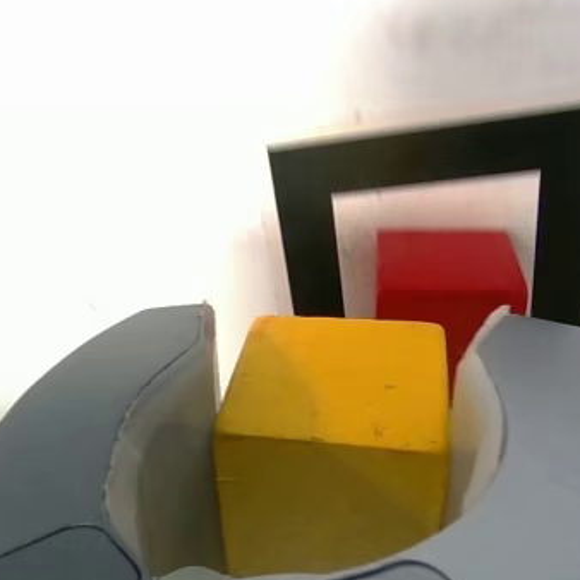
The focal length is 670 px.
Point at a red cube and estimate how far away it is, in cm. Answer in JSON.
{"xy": [438, 277], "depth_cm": 18.9}
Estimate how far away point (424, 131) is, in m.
0.20
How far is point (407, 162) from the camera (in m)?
0.20
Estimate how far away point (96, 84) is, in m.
0.21
